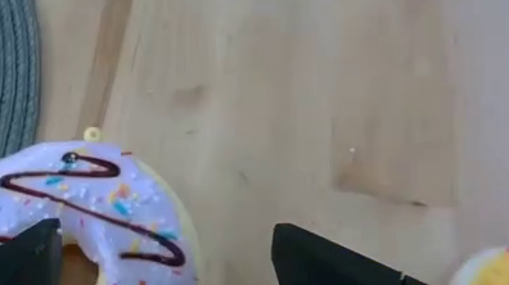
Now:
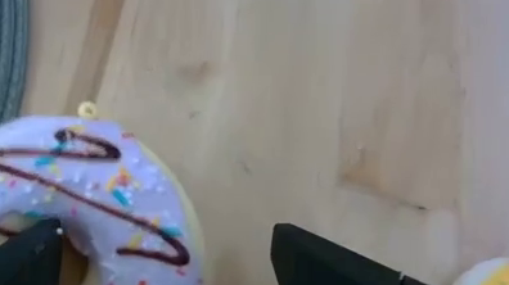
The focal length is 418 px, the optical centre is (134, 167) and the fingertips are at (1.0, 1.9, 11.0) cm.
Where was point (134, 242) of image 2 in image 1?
[134, 247]
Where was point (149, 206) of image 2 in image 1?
[147, 213]
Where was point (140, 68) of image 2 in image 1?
[141, 94]
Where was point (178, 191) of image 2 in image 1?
[172, 200]
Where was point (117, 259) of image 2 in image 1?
[120, 263]
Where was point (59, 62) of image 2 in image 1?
[69, 93]
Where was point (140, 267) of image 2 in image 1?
[140, 269]
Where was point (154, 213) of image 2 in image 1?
[151, 220]
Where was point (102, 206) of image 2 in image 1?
[104, 216]
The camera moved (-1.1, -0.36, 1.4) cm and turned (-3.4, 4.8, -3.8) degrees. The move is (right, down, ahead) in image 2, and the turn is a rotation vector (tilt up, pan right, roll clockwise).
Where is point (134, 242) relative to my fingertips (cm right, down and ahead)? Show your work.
Match in image 1: (134, 247)
Lens distortion: small
Without the rotation = (134, 247) rotated by (3.4, -4.8, 3.8) degrees = (95, 220)
Parallax in x = 95 - 134 = -39 px
Pixels from centre = 95 - 134 = -39 px
Depth = (focal length * move right - pixels from centre * move ahead) / parallax = (418 * (-1.1) - (-39) * 1.4) / (-39) = (-459.8 - (-54.6)) / (-39) = -405.2 / (-39) = 10.4 cm
Right of the camera = (x - centre x) * depth / focal length = (134 - 134) * 10.4 / 418 = 0.0 cm
Down from the camera = (y - centre y) * depth / focal length = (242 - 167) * 10.4 / 418 = 1.9 cm
From the fingertips = (right, down, depth) - fingertips = (0.0, 1.9, 10.4) - (1.0, 1.9, 11.0) = (-1.0, 0.0, -0.6) cm
Between the fingers? yes
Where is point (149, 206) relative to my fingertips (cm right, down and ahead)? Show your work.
Match in image 1: (147, 213)
Lens distortion: small
Without the rotation = (147, 213) rotated by (3.4, -4.8, 3.8) degrees = (110, 188)
Parallax in x = 110 - 149 = -39 px
Pixels from centre = 110 - 134 = -24 px
Depth = (focal length * move right - pixels from centre * move ahead) / parallax = (418 * (-1.1) - (-24) * 1.4) / (-39) = (-459.8 - (-33.6)) / (-39) = -426.2 / (-39) = 10.9 cm
Right of the camera = (x - centre x) * depth / focal length = (149 - 134) * 10.9 / 418 = 0.4 cm
Down from the camera = (y - centre y) * depth / focal length = (206 - 167) * 10.9 / 418 = 1.0 cm
From the fingertips = (right, down, depth) - fingertips = (0.4, 1.0, 10.9) - (1.0, 1.9, 11.0) = (-0.6, -0.9, -0.1) cm
Between the fingers? yes
